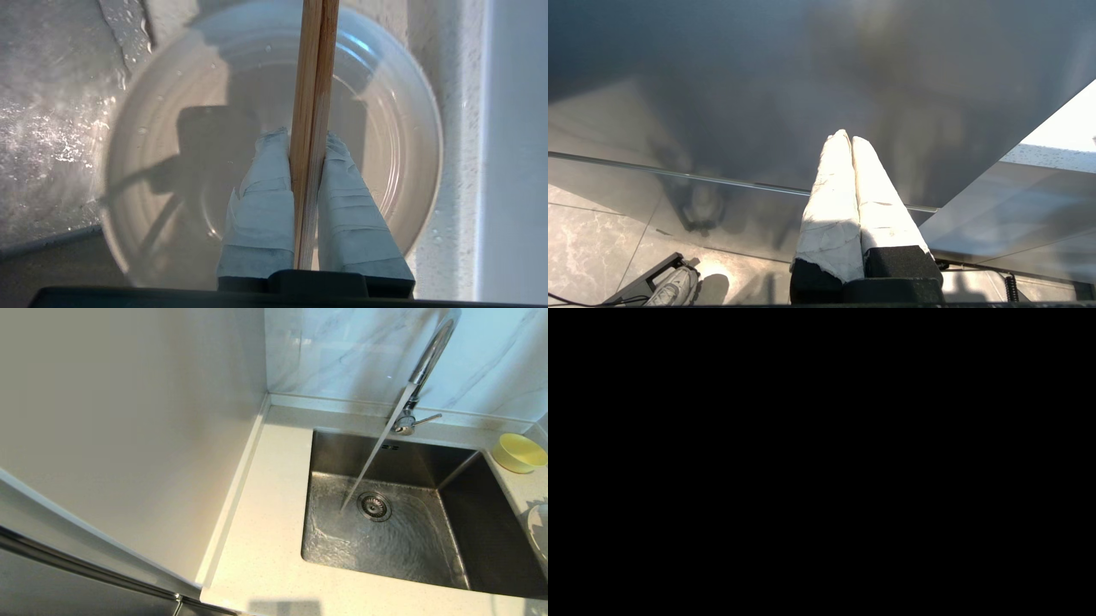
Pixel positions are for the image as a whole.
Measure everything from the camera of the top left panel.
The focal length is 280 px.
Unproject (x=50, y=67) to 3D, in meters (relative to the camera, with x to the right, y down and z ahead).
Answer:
(-0.265, -0.103, 0.321)

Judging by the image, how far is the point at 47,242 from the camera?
34.4 cm

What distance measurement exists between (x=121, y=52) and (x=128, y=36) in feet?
0.07

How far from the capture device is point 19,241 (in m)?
0.34

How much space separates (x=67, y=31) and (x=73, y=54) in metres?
0.03

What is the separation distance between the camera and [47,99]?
0.33 m

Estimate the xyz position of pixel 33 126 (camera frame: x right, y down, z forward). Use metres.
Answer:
(-0.291, -0.034, 0.327)

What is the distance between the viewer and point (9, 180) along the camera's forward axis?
330 millimetres

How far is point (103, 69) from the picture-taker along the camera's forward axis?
334 millimetres

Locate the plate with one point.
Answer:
(385, 128)

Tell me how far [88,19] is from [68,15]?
20mm

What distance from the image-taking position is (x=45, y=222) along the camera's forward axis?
1.129 feet

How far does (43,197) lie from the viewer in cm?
34.1

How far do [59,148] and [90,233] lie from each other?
0.12 meters

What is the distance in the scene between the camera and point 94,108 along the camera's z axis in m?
0.34

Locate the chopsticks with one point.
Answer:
(312, 85)
